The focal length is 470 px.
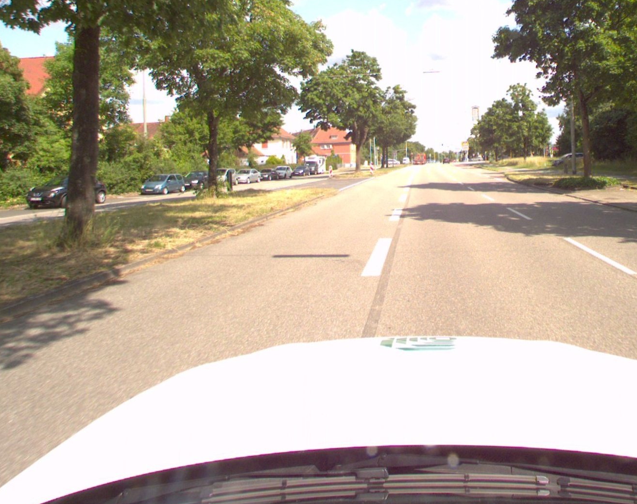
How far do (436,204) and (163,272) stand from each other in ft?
35.7

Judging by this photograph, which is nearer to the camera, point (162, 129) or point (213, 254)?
point (213, 254)

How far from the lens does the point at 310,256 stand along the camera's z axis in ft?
27.4

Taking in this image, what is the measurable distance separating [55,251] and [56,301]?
2.34 m

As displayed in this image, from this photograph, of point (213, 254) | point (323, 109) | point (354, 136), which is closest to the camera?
point (213, 254)

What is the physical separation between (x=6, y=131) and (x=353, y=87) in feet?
105

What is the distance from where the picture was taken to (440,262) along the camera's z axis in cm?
721

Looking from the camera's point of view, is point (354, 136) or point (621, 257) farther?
point (354, 136)

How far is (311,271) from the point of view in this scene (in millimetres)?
7198

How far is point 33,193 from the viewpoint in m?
25.4

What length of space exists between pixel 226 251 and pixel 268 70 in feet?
45.5

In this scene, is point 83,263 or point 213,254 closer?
point 83,263

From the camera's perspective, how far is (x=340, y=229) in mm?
11340

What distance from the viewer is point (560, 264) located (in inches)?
260

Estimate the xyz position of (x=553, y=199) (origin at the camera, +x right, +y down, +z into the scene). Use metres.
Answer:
(9.13, -1.85, 16.97)

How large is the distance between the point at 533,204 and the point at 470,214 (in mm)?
3808

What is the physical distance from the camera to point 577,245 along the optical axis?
7967 mm

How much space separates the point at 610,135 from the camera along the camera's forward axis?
132 ft

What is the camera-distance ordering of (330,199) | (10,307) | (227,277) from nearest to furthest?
(10,307) < (227,277) < (330,199)

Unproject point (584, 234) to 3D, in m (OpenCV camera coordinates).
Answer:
(5.47, -0.27, 8.98)

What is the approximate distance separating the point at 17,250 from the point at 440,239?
7.57 metres

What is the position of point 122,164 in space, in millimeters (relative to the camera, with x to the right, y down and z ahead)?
(-12901, -6043, 34631)

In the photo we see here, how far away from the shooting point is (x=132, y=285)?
703cm
